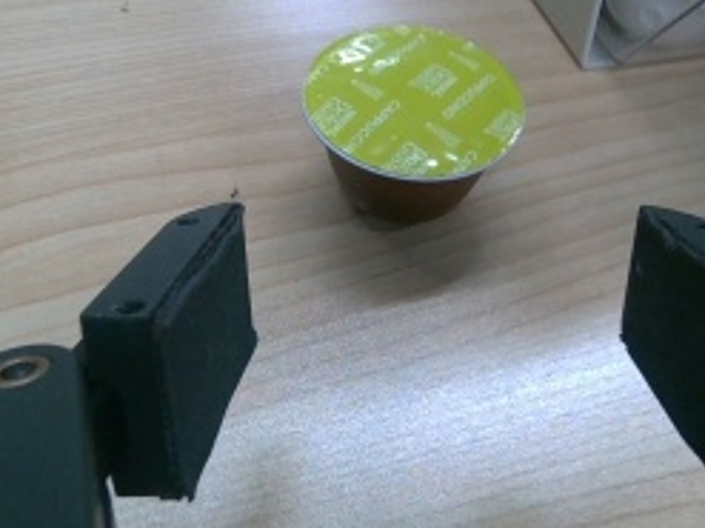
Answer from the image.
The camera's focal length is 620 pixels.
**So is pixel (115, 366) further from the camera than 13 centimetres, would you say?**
No.

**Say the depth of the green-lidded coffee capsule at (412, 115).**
14 centimetres.

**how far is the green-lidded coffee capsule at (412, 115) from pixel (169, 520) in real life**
10 centimetres.

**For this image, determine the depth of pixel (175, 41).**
21 centimetres.

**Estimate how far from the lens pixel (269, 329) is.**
15 centimetres.

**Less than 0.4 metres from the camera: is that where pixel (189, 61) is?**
Yes.

